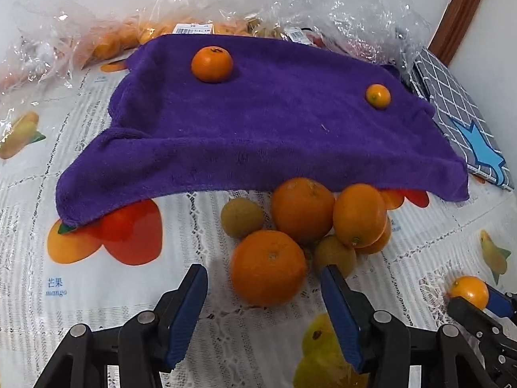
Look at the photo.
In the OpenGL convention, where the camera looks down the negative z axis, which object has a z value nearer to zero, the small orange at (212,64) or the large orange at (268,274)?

the large orange

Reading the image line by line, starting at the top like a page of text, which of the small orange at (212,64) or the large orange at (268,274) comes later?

the large orange

